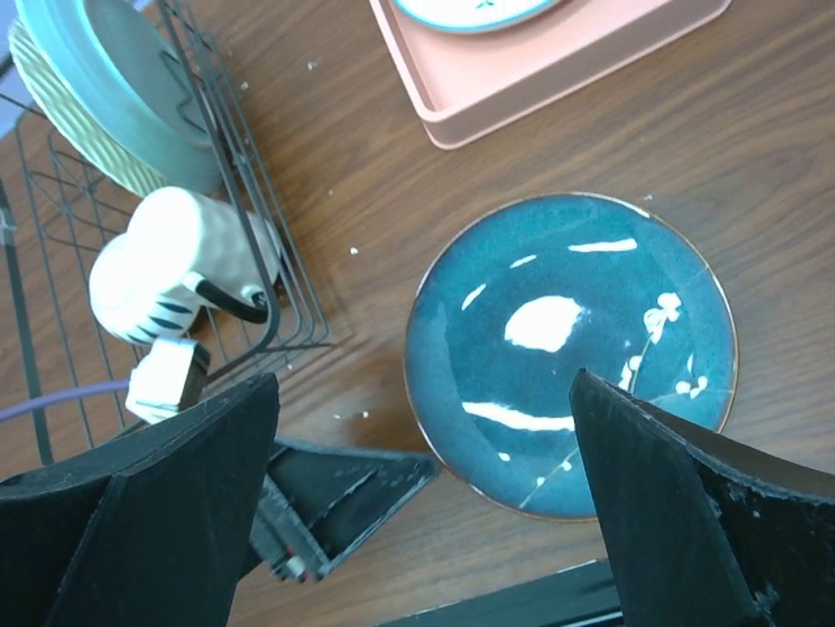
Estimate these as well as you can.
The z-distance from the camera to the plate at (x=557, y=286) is 14.1 inches.
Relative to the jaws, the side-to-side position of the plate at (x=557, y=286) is 3.6 inches to the right.
